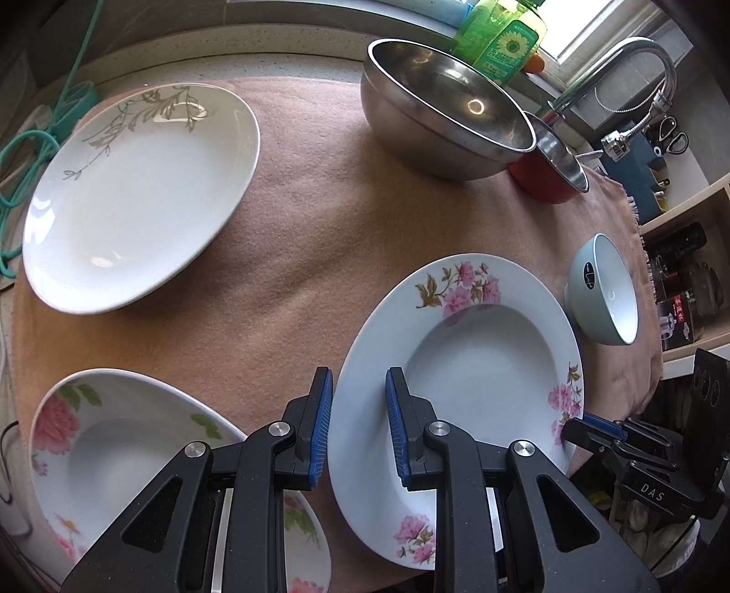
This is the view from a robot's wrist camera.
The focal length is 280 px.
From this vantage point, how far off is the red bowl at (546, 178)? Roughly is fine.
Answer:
~20 cm
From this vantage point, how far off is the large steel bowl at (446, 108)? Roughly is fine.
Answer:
~19 cm
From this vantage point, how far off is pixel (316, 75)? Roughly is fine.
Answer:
~26 cm
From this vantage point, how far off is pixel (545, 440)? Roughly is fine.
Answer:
~16 cm
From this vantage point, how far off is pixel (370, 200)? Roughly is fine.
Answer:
~17 cm
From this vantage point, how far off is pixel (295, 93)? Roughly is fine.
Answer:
~19 cm
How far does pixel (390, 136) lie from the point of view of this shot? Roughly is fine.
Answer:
~16 cm
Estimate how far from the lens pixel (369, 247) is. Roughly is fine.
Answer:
~17 cm
